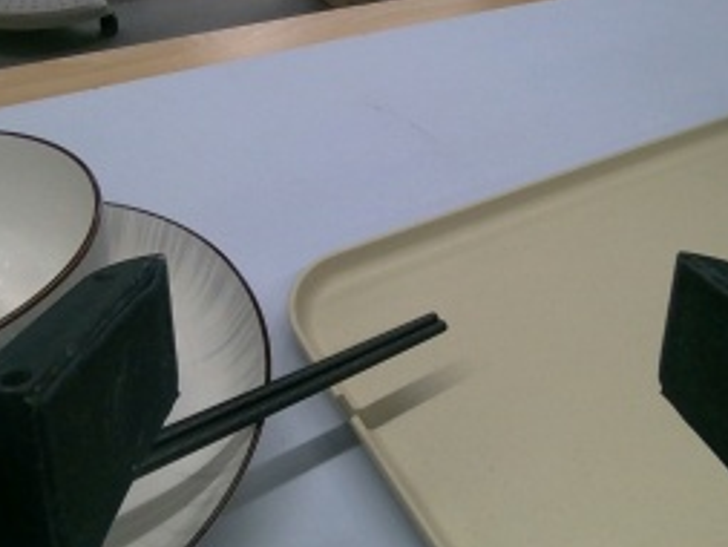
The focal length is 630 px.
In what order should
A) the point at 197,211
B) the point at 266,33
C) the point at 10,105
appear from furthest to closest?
the point at 266,33, the point at 10,105, the point at 197,211

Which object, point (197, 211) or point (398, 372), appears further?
point (197, 211)

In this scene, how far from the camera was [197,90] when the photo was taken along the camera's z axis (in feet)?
1.275

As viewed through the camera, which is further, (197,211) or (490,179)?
(490,179)

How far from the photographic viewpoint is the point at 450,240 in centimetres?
29.8

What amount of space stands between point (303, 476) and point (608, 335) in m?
0.140

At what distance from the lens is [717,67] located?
1.545 feet

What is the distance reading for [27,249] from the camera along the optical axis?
0.736ft

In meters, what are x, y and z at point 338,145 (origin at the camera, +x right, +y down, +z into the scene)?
(-0.015, -0.074, 0.356)

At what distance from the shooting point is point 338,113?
380mm

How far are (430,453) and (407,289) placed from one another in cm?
7.9

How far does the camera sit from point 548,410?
23.6 centimetres

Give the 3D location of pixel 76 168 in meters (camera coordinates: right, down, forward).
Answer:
(-0.098, -0.036, 0.208)

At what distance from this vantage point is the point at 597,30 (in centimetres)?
50.7

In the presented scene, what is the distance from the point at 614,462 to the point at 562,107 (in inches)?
10.13

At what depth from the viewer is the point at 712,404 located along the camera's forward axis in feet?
0.286

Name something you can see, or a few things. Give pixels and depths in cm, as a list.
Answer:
- tray [634, 237]: 31.3 cm
- chopsticks [306, 381]: 19.3 cm
- plate [205, 338]: 23.5 cm

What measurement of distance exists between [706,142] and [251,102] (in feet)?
0.916
